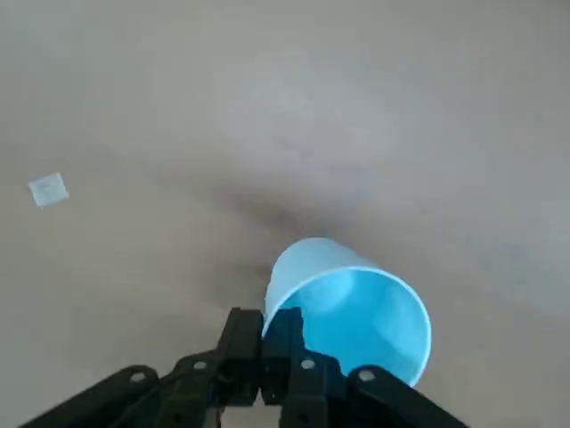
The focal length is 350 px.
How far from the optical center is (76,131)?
1.253 ft

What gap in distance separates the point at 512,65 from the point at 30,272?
1.948ft

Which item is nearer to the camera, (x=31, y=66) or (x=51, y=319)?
(x=31, y=66)

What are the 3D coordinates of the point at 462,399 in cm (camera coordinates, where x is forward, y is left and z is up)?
(42.9, -22.0, -22.9)

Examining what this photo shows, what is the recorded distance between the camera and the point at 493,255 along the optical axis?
394mm

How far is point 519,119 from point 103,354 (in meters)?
0.559

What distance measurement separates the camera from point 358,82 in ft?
1.194

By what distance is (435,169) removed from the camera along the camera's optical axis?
14.88 inches

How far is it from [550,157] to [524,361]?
0.806 ft

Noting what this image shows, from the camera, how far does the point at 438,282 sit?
0.401 metres

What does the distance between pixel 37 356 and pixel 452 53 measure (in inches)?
23.85

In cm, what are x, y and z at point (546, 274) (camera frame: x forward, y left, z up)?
(39.6, -30.0, -6.5)

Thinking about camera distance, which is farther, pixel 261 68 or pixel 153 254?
pixel 153 254

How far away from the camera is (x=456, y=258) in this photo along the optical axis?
15.57 inches

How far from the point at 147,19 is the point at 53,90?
0.427 feet

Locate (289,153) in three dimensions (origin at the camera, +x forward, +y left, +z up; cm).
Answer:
(37.9, -0.2, 7.0)

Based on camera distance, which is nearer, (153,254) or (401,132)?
(401,132)

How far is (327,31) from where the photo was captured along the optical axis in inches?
14.01

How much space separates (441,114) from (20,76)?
0.459m

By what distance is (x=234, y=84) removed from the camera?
368 mm

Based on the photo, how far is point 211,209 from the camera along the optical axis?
1.291 ft
